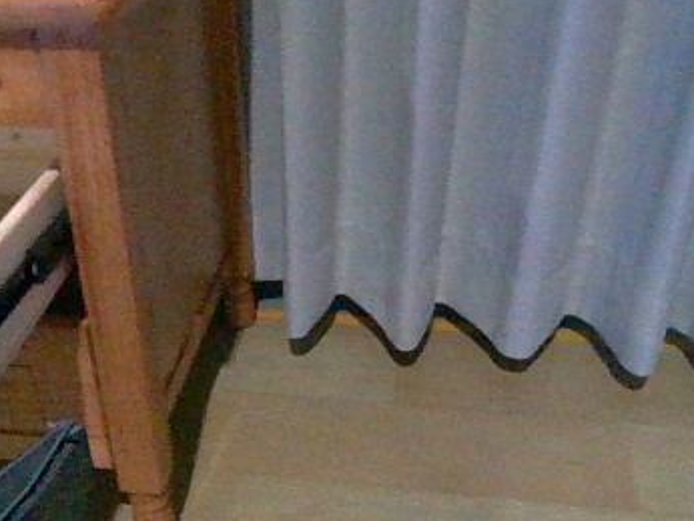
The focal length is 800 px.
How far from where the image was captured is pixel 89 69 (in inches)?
18.93

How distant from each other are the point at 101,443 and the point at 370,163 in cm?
41.9

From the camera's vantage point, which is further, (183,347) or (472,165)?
(472,165)

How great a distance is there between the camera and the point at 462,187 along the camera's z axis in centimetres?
90.6

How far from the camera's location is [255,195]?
94.0cm

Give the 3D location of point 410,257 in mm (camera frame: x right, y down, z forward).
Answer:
(72, -3, 920)

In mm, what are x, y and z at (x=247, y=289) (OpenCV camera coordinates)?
(-125, 37, 1005)

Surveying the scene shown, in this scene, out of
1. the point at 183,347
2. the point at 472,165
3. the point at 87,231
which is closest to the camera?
the point at 87,231

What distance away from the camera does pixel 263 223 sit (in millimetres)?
959

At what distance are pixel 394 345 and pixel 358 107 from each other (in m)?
0.303

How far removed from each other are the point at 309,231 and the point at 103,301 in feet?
1.225

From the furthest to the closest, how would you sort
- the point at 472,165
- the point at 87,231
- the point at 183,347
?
the point at 472,165
the point at 183,347
the point at 87,231

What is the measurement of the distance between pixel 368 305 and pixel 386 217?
0.422 ft

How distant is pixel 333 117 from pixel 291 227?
0.134 meters

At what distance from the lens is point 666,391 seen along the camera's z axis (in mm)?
941

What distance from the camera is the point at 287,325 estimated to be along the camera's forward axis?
0.983 m

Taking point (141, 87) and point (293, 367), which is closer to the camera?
point (141, 87)

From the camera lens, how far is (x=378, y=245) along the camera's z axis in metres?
0.945

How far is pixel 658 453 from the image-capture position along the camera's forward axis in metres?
0.851

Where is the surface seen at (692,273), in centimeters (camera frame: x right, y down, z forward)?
(40.3, 1.5, 92.8)

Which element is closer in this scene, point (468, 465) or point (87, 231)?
point (87, 231)

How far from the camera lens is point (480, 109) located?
85.3 centimetres

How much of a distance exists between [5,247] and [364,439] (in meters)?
0.494
